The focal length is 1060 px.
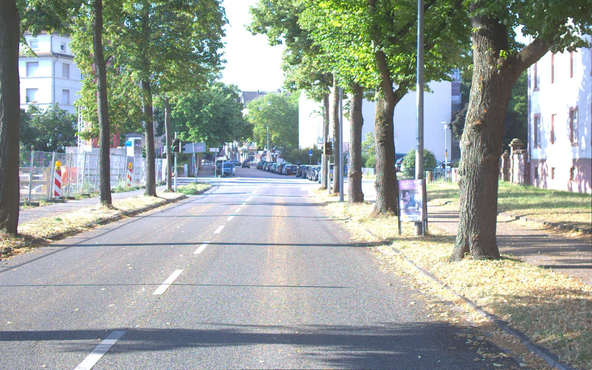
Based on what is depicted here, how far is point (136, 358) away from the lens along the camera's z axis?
8671 millimetres

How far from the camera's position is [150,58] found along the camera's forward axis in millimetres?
44395

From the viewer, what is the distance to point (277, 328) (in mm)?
10274

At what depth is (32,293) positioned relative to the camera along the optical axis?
13.7m

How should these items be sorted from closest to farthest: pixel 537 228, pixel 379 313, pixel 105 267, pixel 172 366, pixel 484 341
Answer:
pixel 172 366, pixel 484 341, pixel 379 313, pixel 105 267, pixel 537 228

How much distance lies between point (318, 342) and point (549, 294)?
3.80 metres

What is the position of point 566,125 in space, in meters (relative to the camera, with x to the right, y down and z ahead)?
(14.65, -2.99, 56.76)

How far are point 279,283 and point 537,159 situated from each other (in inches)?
2016

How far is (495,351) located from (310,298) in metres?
4.09

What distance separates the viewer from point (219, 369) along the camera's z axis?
8.17 metres

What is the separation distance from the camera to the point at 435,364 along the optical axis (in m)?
8.46

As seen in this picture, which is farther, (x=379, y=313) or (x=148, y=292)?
(x=148, y=292)

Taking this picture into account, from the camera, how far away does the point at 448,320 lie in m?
10.9

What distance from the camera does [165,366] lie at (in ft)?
27.3

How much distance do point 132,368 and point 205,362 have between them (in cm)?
61

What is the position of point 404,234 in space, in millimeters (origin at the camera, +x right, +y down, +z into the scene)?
(2491, 1192, 23711)

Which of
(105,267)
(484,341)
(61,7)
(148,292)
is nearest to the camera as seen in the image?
(484,341)

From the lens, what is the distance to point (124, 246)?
22.1 meters

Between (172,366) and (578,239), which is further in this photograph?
(578,239)

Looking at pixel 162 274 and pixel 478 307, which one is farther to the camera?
pixel 162 274

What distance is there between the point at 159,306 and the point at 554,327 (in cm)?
462

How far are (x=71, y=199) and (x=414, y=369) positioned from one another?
35401 mm

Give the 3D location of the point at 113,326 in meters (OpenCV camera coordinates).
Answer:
(-1.81, 1.44, 10.54)
